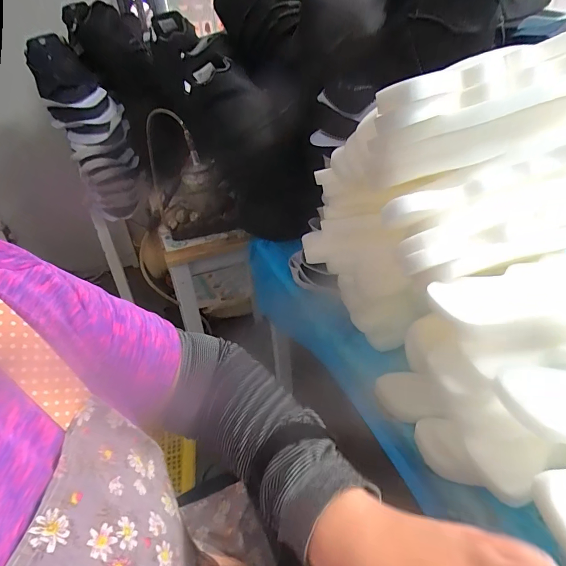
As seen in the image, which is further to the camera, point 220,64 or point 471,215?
point 220,64

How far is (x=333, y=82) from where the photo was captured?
26.69 inches

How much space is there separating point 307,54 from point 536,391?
27.14 inches

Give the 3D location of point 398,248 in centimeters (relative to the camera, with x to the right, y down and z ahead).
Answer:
(12.6, -3.7, 40.3)

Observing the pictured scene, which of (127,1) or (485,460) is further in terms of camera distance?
(127,1)

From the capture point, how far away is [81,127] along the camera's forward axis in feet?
3.576

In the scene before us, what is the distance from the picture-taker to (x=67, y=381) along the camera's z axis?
257 millimetres

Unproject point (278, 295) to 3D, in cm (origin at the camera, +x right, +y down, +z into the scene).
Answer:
(-0.9, 2.5, 76.0)

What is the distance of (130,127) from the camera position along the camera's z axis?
1.202m

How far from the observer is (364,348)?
1.858ft

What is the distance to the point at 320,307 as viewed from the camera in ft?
2.180

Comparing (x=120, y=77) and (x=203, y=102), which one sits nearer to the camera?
(x=203, y=102)

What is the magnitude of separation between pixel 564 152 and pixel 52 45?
1.252 meters

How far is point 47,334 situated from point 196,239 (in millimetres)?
696

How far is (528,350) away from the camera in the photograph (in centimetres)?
36.5

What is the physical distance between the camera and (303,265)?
0.722 m

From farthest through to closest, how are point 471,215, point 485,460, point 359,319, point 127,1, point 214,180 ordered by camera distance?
point 127,1 > point 214,180 > point 359,319 > point 471,215 > point 485,460

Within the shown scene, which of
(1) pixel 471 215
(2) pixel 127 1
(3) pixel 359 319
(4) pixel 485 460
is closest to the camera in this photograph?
(4) pixel 485 460

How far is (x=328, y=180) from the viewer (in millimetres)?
551

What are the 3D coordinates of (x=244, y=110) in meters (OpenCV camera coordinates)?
(-0.073, -0.328, 0.704)

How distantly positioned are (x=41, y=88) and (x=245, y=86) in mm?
752

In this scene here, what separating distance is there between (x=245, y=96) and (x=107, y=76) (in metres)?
0.631

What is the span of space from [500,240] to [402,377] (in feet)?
0.681
